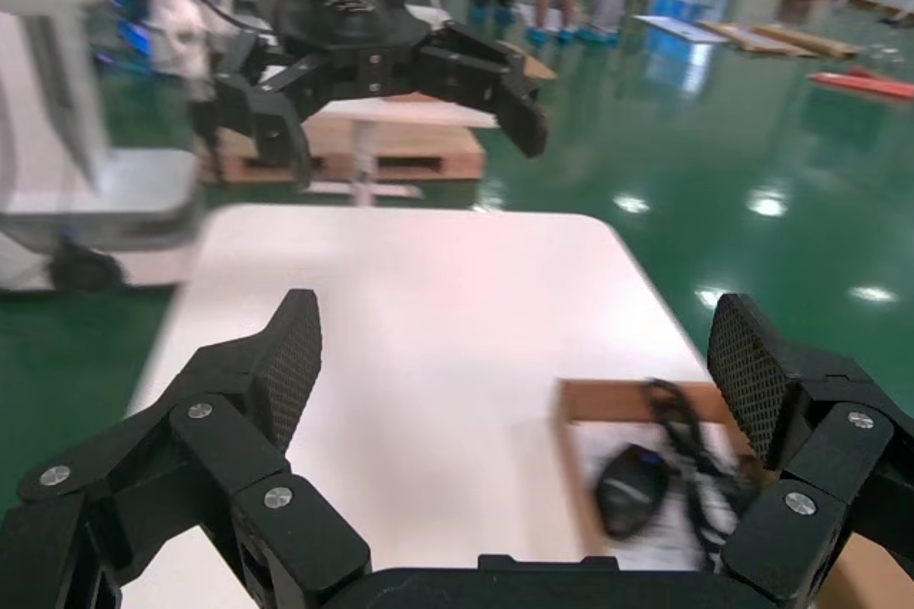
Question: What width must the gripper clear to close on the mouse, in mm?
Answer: ~55 mm

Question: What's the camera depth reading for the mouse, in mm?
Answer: ~496 mm

